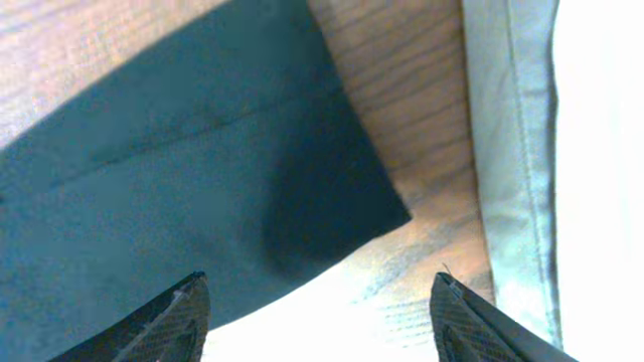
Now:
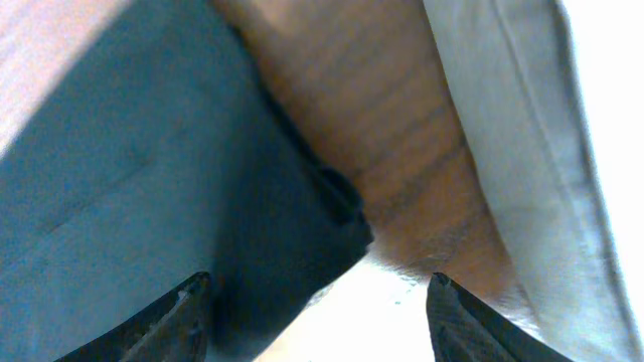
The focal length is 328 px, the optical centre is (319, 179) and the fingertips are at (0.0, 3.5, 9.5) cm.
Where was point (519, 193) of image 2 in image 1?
[504, 206]
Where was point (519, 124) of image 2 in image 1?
[514, 159]
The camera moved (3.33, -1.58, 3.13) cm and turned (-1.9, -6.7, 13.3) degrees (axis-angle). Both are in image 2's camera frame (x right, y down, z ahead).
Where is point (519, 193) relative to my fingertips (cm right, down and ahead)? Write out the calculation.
Match in image 1: (504, 206)
Lens distortion: small
With the camera's turn undone = (504, 206) rotated by (1.9, 6.7, -13.3) degrees = (558, 146)
Disparity in y = 146 − 193 = -47 px
Pixels from centre = 146 − 179 = -33 px
Depth = (focal length × move down − pixels from centre × move ahead) ÷ disparity = (328 × (-1.58) − (-33) × 3.13) ÷ (-47) = (-518.24 − (-103.29)) ÷ (-47) = -414.95 ÷ (-47) = 8.8 cm
Right of the camera = (x − centre x) × depth ÷ focal length = (519 − 319) × 8.8 ÷ 328 = 5.4 cm
Down from the camera = (y − centre y) × depth ÷ focal length = (193 − 179) × 8.8 ÷ 328 = 0.4 cm
Offset = (right, down, depth) − fingertips = (5.4, 0.4, 8.8) − (0.0, 3.5, 9.5) = (5.4, -3.1, -0.7) cm
Between the fingers? no
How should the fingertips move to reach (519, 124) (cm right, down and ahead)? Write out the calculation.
Match in image 1: (514, 159)
Lens distortion: small
With the camera's turn undone = (514, 159) rotated by (1.9, 6.7, -13.3) degrees = (559, 93)
Disparity in x = 559 − 519 = 40 px
Pixels from centre = 559 − 319 = 240 px
Depth = (focal length × move right − pixels from centre × move ahead) ÷ disparity = (328 × 3.33 − 240 × 3.13) ÷ 40 = (1092.24 − 751.2) ÷ 40 = 341.04 ÷ 40 = 8.5 cm
Right of the camera = (x − centre x) × depth ÷ focal length = (519 − 319) × 8.5 ÷ 328 = 5.2 cm
Down from the camera = (y − centre y) × depth ÷ focal length = (124 − 179) × 8.5 ÷ 328 = -1.4 cm
Offset = (right, down, depth) − fingertips = (5.2, -1.4, 8.5) − (0.0, 3.5, 9.5) = (5.2, -4.9, -1.0) cm
Between the fingers? no
